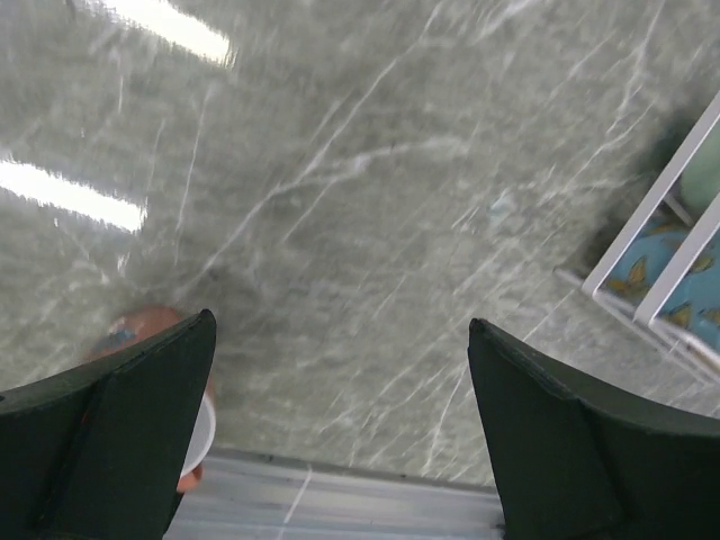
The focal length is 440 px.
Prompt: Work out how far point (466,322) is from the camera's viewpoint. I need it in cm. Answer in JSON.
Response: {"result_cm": 41.3}

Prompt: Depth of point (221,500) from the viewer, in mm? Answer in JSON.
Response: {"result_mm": 389}

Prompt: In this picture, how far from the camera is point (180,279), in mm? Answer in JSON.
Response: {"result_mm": 312}

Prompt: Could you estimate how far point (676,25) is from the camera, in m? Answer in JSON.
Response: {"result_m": 0.377}

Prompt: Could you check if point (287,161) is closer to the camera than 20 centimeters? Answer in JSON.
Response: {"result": false}

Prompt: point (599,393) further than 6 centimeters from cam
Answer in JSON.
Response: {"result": true}

